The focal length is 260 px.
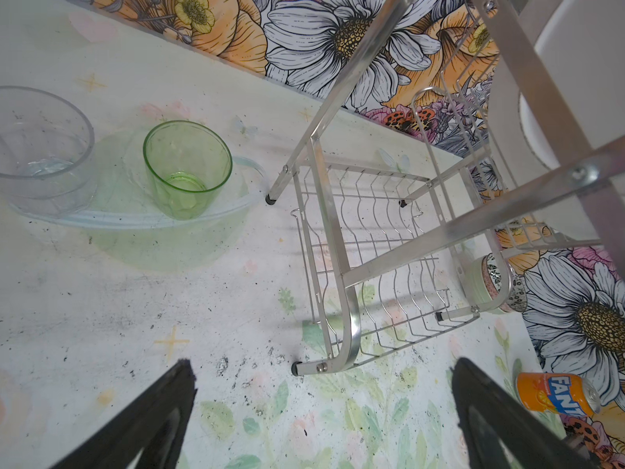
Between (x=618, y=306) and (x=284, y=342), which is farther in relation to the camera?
(x=618, y=306)

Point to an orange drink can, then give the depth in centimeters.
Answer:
(554, 394), 47.6 centimeters

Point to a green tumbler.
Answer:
(186, 170)

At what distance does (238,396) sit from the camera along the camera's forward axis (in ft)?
0.999

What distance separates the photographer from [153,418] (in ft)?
0.240

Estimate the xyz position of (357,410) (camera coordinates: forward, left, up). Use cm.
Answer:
(36.5, -6.3, -22.5)

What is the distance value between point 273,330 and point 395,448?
23.5 cm

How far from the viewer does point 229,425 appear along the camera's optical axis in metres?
0.292

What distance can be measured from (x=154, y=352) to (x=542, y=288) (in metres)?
0.877

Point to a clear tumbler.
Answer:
(26,149)

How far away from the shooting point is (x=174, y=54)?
42.7 cm

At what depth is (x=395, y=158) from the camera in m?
0.631

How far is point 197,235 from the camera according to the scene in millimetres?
344

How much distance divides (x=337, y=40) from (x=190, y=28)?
0.256 meters

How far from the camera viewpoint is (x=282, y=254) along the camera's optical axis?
0.393m

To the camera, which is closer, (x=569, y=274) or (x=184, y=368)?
(x=184, y=368)

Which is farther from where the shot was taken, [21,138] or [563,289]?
[563,289]

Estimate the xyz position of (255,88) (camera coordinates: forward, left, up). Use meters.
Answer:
(0.483, 0.104, 0.251)

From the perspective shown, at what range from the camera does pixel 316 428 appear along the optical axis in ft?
1.091

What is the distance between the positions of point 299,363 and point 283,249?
145mm
